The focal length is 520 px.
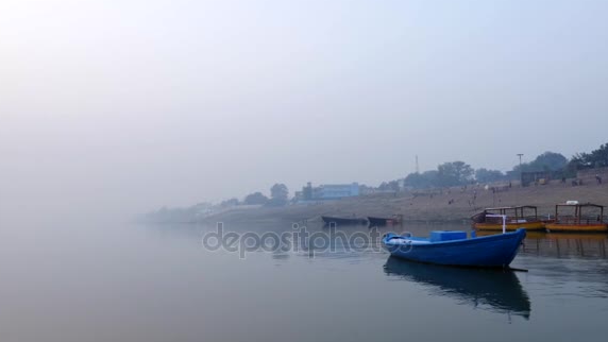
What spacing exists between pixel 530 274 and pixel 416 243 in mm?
6396

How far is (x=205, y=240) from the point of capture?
61523 mm

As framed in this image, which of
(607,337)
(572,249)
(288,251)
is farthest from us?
(288,251)

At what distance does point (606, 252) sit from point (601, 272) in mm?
8120

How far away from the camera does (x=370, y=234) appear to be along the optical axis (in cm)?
5741

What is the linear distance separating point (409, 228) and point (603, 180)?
80.8ft

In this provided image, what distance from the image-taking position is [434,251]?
27.1 m

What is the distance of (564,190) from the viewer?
212ft

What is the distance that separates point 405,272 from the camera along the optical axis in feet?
88.1

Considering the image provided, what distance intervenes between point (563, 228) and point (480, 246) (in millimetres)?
24578

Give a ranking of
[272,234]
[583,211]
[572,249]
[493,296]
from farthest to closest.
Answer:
[272,234]
[583,211]
[572,249]
[493,296]

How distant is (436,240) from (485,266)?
10.1 ft

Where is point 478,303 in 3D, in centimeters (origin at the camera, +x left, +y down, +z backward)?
(-634, 480, -1884)

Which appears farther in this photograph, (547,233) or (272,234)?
(272,234)

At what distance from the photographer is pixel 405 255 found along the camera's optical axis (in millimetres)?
29794

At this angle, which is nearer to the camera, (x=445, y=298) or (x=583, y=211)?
(x=445, y=298)

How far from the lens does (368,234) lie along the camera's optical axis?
5751 centimetres

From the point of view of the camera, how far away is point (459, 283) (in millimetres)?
22834

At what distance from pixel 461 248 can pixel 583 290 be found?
6813 millimetres

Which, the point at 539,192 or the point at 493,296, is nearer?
the point at 493,296

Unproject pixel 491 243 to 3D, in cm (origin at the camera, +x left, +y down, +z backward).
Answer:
(-889, 345, -2463)

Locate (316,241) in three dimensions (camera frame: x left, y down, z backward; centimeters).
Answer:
(-114, 657, -4833)

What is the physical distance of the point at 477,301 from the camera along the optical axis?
19.2 m
